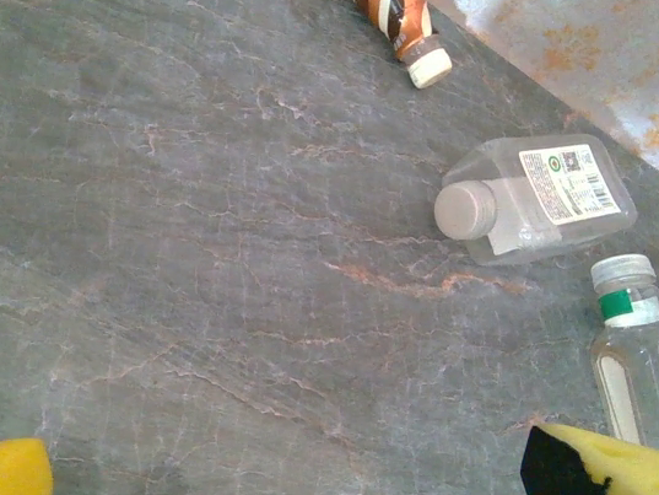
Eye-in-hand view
Input: Suppose the image is mirrored so that its top and bottom trade places. Is the flat bottle @ (538,198) then on the right or left side?
Output: Right
Input: Seen from the camera, which direction should I sweep my arm to get from the flat bottle @ (538,198) over to the brown-labelled bottle @ (395,7): left or right?
Output: Left
